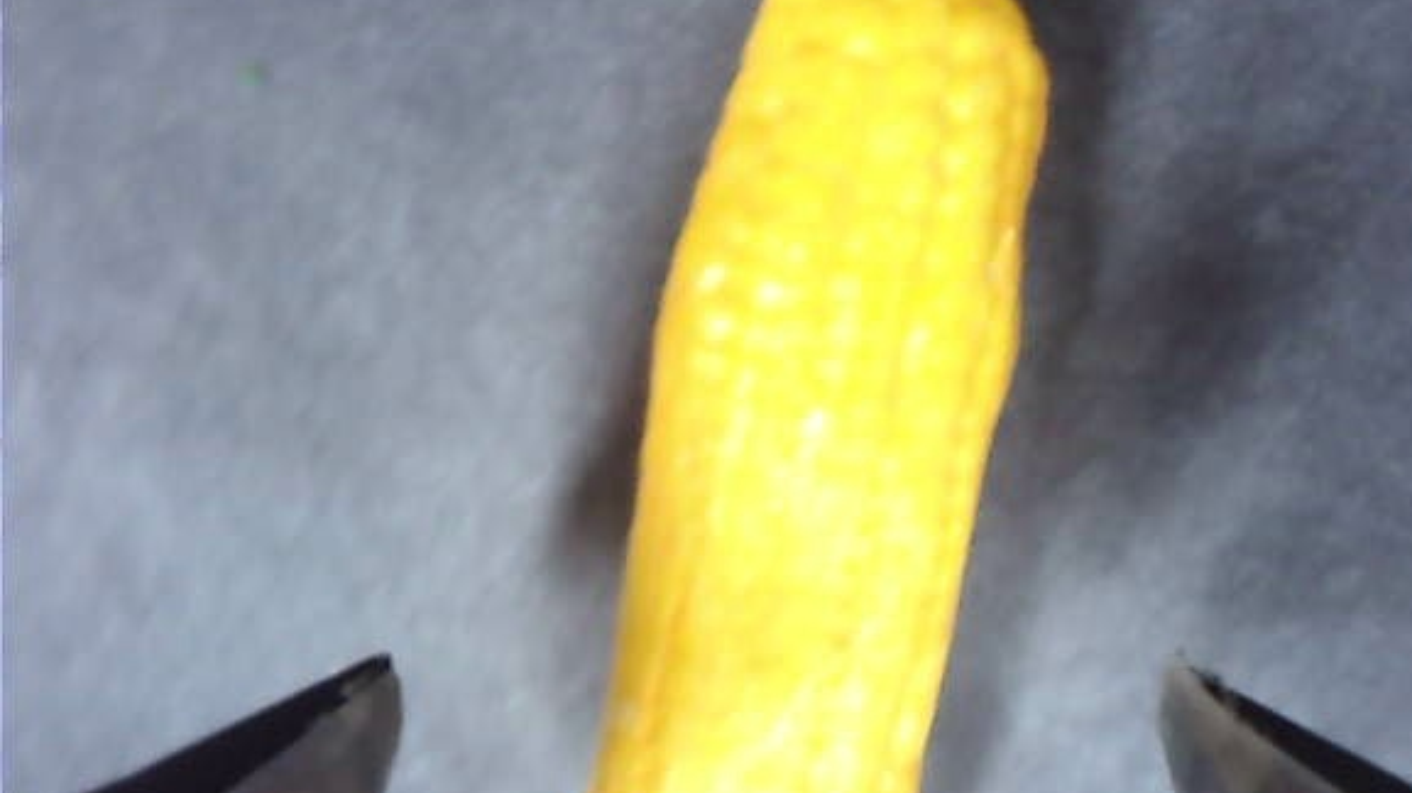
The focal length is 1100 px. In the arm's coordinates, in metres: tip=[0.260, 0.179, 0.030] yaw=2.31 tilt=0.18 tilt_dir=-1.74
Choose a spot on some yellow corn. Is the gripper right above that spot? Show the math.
Yellow corn: pixel (835, 343)
Where the gripper would land: (801, 686)
Gap right in the picture ≈ 0.004 m
Gap up in the picture ≈ 0.044 m
Picture right, in the arm's axes = (cos(yaw), sin(yaw)) = (cos(2.31), sin(2.31)) = (-0.674, 0.739)
Picture up, in the arm's axes = (-sin(yaw), cos(yaw)) = (-0.739, -0.674)
Move = gap right · picture right + gap up · picture up = 0.004 · (-0.674, 0.739) + 0.044 · (-0.739, -0.674) = (-0.035, -0.027) m
Goal = tip + move = (0.260, 0.179) + (-0.035, -0.027) = (0.225, 0.152) m
Length of the move = √((-0.035)² + (-0.027)²) = 0.044 m
Lined up (within 0.02 m)? 0.044 ≥ 0.02, so no
